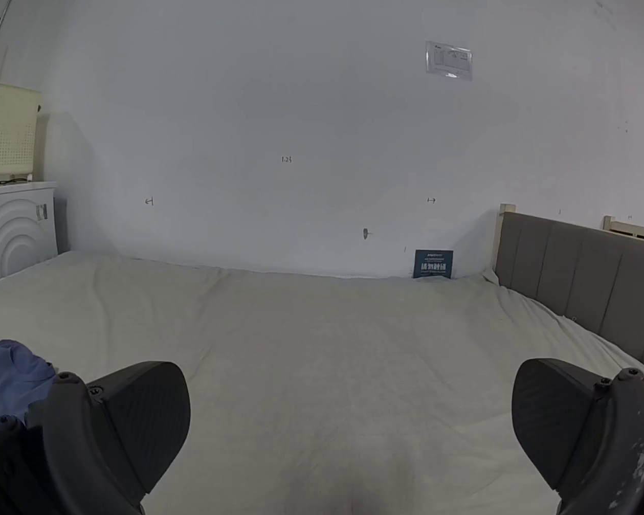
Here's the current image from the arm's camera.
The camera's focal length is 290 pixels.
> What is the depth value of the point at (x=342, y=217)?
Approx. 116.0 cm
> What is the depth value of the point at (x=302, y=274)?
Approx. 116.1 cm
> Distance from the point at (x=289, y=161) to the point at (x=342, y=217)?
Approx. 31.1 cm
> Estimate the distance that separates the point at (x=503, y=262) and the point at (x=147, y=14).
Approx. 205.6 cm
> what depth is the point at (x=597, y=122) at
Approx. 97.4 cm
